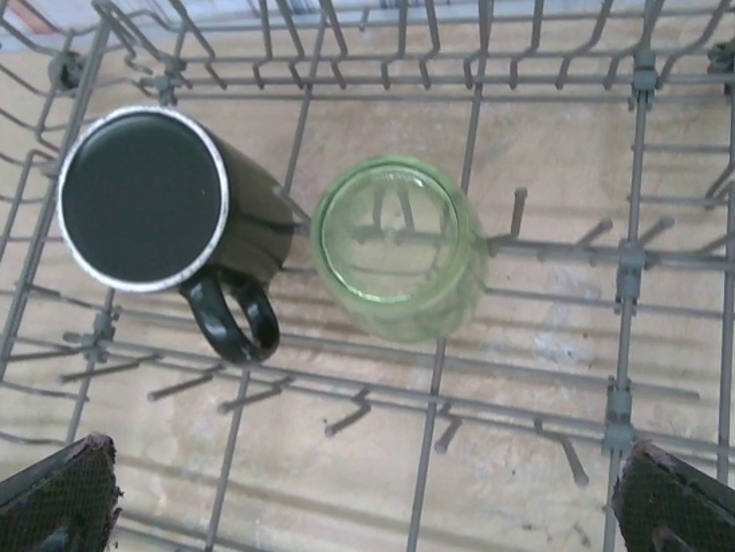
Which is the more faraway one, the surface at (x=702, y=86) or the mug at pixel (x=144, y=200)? the surface at (x=702, y=86)
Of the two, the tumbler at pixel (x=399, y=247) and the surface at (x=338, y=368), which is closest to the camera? the tumbler at pixel (x=399, y=247)
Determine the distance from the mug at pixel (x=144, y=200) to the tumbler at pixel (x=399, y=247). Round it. 11cm
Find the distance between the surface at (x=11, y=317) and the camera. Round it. 31cm
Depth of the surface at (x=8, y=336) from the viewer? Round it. 32cm
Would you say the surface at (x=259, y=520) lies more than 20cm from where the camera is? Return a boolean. true
